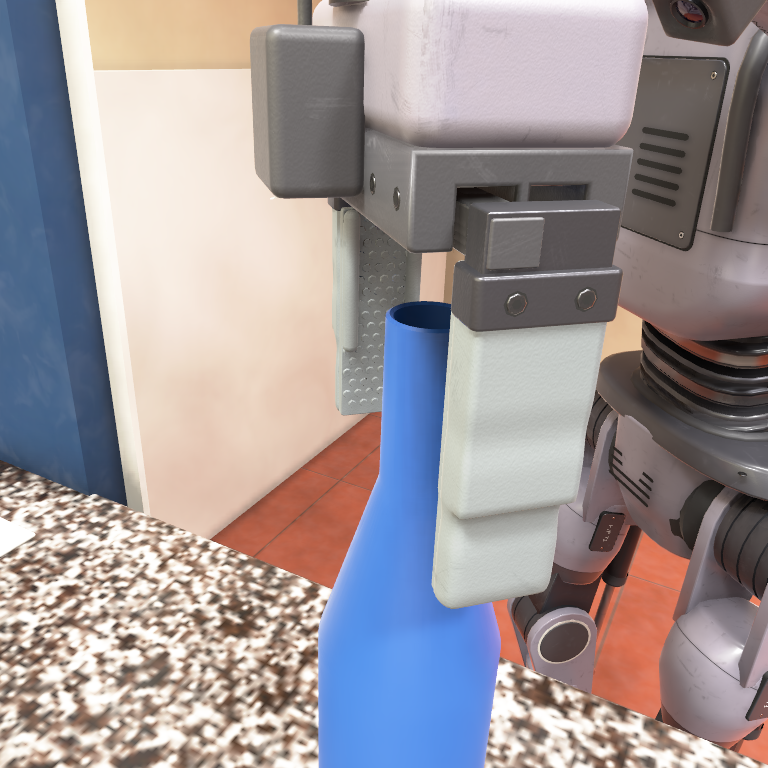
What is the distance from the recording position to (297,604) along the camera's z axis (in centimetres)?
50.7

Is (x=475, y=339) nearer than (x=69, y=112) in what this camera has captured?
Yes

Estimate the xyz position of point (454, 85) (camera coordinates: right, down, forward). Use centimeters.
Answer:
(1.3, -5.4, 13.2)

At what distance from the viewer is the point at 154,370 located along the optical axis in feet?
5.506

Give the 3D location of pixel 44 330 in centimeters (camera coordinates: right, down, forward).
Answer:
(-26.6, -4.2, 56.7)

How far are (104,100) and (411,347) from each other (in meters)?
1.430

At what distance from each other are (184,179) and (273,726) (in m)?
1.430

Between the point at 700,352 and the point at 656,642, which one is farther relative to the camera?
the point at 656,642

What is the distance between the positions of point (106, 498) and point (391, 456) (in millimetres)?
488

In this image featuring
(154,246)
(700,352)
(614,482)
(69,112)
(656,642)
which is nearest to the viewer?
(69,112)

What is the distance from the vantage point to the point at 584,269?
0.460 ft

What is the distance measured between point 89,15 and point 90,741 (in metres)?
1.452

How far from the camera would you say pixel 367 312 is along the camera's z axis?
9.83 inches

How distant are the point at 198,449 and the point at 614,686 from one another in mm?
1144

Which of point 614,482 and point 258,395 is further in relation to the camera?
point 258,395

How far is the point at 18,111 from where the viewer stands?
0.493m

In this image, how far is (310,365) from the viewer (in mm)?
2288

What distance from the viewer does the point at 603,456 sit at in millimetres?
956

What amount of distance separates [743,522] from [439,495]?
26.81 inches

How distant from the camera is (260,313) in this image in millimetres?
1993

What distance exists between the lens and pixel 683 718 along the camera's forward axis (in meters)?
0.795

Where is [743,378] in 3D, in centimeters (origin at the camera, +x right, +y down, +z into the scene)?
(35.7, -0.5, 72.0)

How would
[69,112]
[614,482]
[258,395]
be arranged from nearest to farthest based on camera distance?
[69,112] → [614,482] → [258,395]
